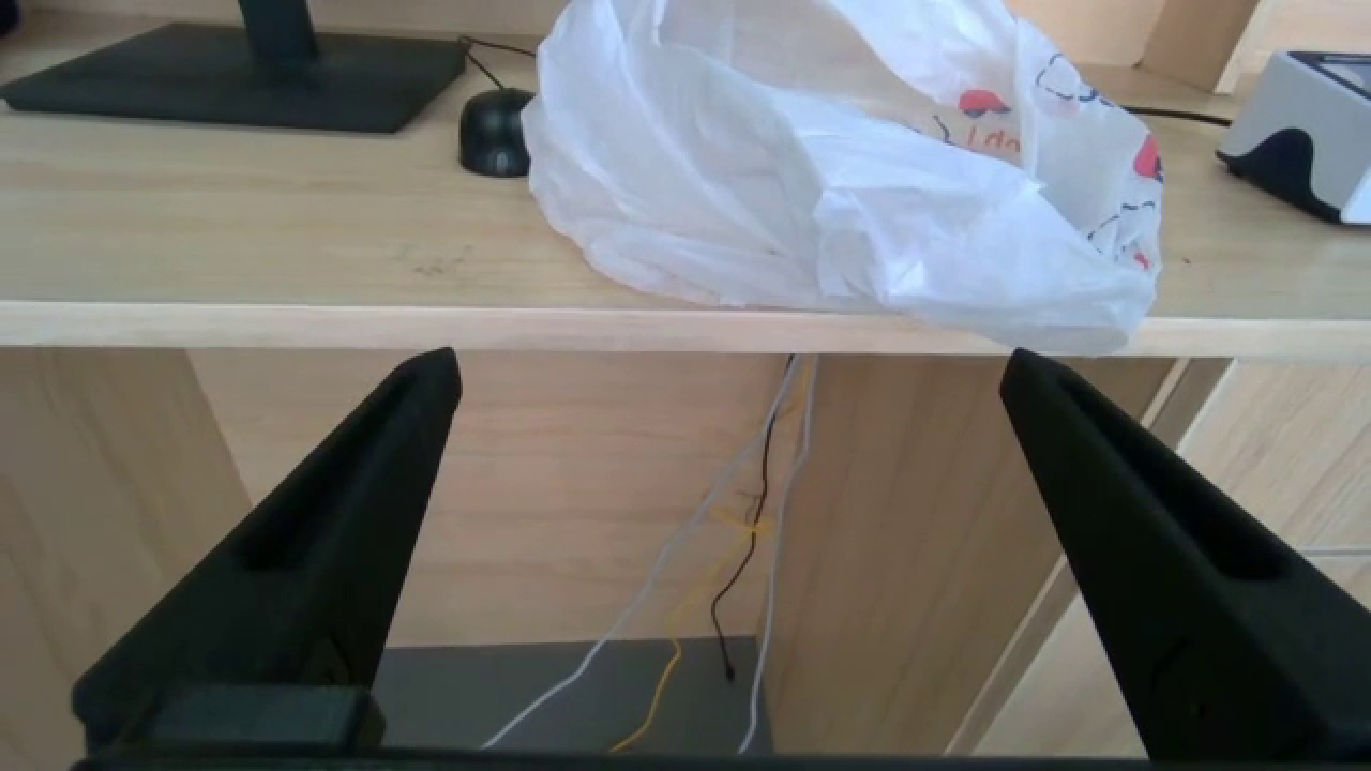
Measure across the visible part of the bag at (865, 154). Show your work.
Physical span: about 29.8 cm
Endpoints: (528, 106), (1162, 197)
Span in pixels = sqrt((1162 - 528)^2 + (197 - 106)^2) = 640 px
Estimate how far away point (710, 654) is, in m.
1.127
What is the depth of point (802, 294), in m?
0.257
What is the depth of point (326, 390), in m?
0.831
